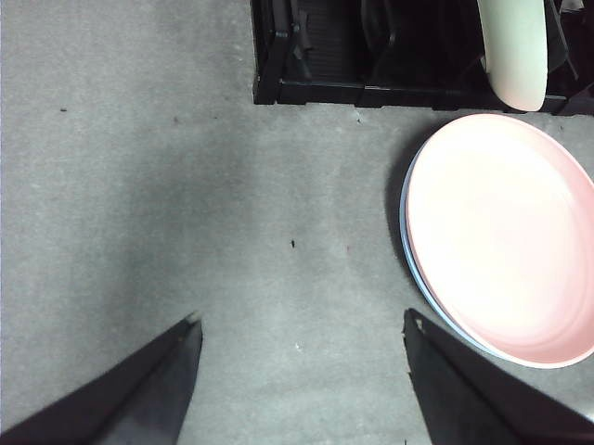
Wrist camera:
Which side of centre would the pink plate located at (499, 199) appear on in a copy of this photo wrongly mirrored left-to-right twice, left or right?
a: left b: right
b: right
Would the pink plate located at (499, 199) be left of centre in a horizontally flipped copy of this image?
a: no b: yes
b: yes
